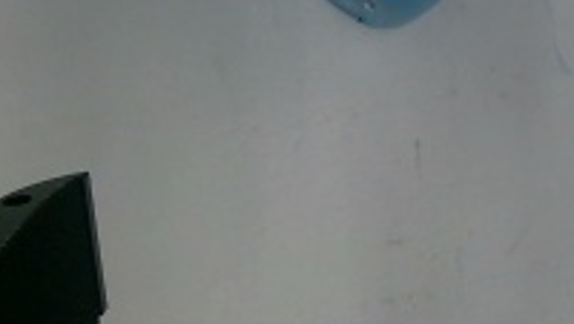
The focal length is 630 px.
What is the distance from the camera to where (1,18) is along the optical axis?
10.91 inches

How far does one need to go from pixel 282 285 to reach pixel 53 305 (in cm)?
20.0

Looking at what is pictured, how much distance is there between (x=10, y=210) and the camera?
0.285ft

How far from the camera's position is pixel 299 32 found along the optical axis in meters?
0.268

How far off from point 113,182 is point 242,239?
0.207 ft

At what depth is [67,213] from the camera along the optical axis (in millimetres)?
94

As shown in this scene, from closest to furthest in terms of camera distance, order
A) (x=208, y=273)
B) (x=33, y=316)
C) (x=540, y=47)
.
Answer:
(x=33, y=316) → (x=540, y=47) → (x=208, y=273)

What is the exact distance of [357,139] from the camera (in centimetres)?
27.2

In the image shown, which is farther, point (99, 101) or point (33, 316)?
point (99, 101)

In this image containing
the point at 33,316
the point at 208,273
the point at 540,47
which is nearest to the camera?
the point at 33,316

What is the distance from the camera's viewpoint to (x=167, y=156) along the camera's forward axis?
27.9 cm

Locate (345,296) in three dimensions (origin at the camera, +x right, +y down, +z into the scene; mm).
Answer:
(27, 61, 281)

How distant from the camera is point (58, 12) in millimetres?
275

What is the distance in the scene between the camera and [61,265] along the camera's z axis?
91mm

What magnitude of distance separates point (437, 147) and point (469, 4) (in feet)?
0.206

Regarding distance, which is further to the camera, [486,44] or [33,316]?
[486,44]

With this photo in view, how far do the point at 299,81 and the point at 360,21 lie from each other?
36 mm

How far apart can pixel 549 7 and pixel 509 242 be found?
0.103m

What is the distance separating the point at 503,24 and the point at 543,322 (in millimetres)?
134

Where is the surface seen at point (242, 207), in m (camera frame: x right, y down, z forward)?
(-0.019, 0.020, 0.280)

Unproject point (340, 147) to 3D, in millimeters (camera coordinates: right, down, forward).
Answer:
(24, -6, 273)

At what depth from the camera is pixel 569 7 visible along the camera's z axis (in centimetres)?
25.9
